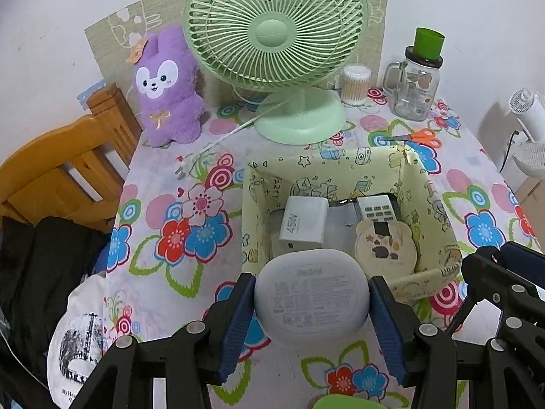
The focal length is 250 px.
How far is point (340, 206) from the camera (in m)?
0.340
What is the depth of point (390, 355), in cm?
7.7
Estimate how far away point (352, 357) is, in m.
0.244
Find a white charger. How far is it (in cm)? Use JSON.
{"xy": [303, 220], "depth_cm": 26.1}
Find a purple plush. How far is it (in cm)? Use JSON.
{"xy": [168, 90], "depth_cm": 34.5}
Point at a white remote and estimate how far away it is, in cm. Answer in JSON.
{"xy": [375, 209], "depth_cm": 31.0}
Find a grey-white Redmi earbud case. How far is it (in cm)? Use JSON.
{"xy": [310, 296], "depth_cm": 10.3}
